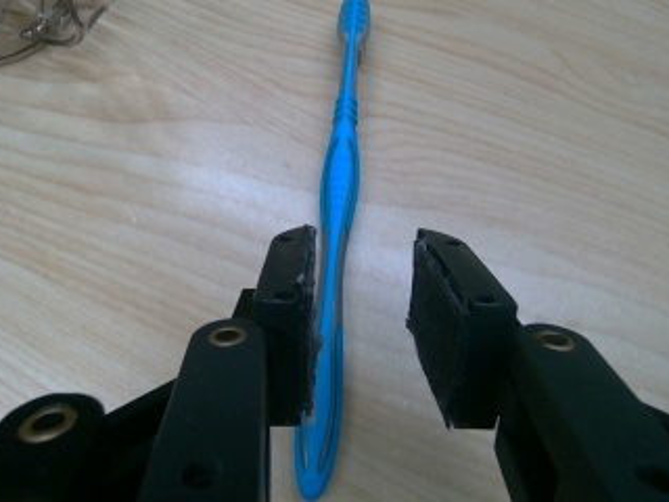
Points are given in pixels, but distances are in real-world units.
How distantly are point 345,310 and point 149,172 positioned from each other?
88 mm

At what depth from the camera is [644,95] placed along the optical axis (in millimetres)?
194

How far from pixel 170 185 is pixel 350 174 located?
6.6cm

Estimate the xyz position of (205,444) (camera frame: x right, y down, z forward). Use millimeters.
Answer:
(-15, 22, 52)

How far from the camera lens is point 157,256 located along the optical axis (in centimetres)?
15.4

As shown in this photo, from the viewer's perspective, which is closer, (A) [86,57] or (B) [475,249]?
(B) [475,249]

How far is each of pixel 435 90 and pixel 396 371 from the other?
0.115 meters

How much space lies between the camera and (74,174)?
0.537 feet

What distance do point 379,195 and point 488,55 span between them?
8.7 cm

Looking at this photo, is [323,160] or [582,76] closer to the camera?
[323,160]

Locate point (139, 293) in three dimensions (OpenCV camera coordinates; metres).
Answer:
(-0.065, 0.014, 0.149)

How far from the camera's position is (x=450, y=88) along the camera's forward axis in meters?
0.189

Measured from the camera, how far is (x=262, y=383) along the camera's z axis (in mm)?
62

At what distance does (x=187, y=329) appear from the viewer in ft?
0.477

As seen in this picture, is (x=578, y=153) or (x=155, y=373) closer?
(x=155, y=373)

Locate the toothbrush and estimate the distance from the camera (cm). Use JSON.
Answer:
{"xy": [339, 189], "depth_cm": 15.4}

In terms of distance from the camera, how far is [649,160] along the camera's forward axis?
7.14 inches

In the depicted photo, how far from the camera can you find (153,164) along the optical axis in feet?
0.548
